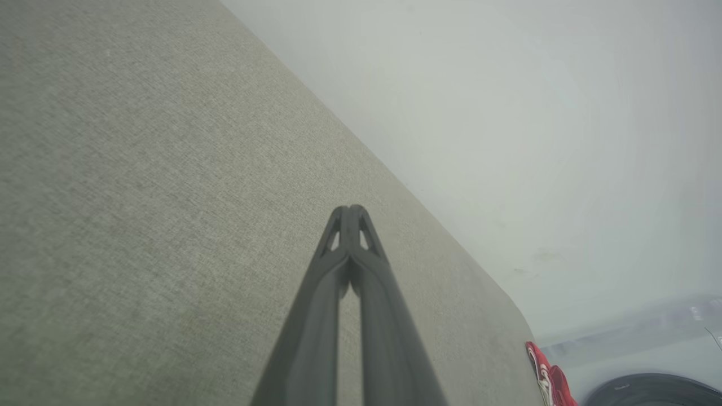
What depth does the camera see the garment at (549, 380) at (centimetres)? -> Looks like 47.7 cm.
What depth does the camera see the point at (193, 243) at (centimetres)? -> Looks like 16.6 cm.
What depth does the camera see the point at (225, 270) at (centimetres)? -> Looks like 17.3 cm.
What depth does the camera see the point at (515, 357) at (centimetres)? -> Looks like 42.2 cm.
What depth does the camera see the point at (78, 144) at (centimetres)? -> Looks like 14.6 cm.
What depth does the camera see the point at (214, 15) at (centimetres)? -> Looks like 32.7 cm.
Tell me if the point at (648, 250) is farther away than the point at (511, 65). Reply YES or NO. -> YES
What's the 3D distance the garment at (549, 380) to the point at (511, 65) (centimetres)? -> approx 59.7 cm
